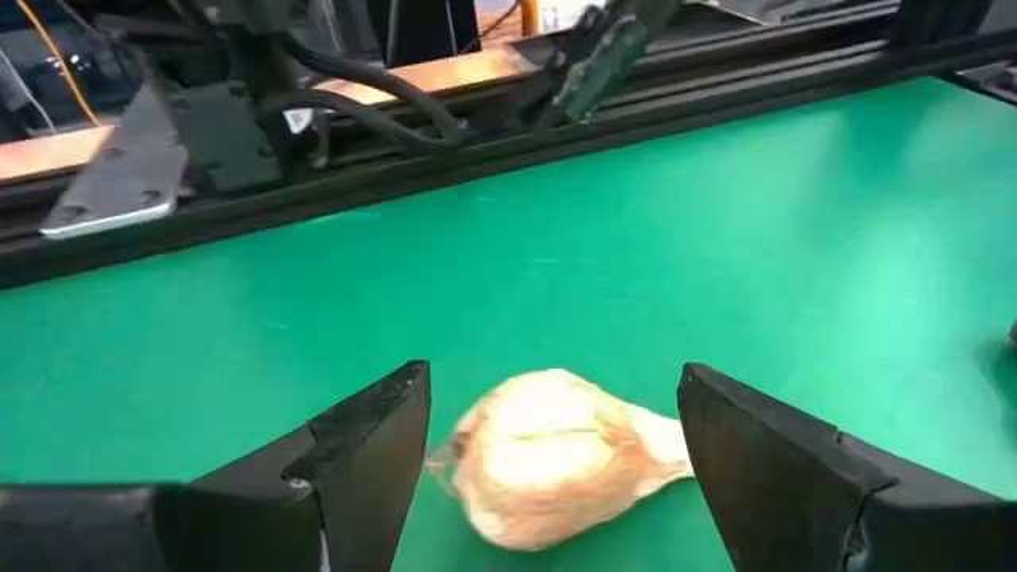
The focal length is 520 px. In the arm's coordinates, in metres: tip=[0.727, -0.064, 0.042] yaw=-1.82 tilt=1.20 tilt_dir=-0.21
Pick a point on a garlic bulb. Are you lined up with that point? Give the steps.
Garlic bulb: at (547, 453)
Going straight down, the gripper lands at: (562, 399)
Gap right in the picture ≈ -0.003 m
Gap up in the picture ≈ -0.012 m
Picture right, in the arm's axes = (cos(yaw), sin(yaw)) = (cos(-1.82), sin(-1.82)) = (-0.247, -0.969)
Picture up, in the arm's axes = (-sin(yaw), cos(yaw)) = (0.969, -0.247)
Move = gap right × picture right + gap up × picture up = -0.003 × (-0.247, -0.969) + (-0.012) × (0.969, -0.247) = (-0.011, 0.006) m
New position = tip + move = (0.727, -0.064) + (-0.011, 0.006) = (0.716, -0.058) m
Distance to move = √((-0.011)² + 0.006²) = 0.013 m
Lined up (within 0.02 m)? 0.013 < 0.02, so yes
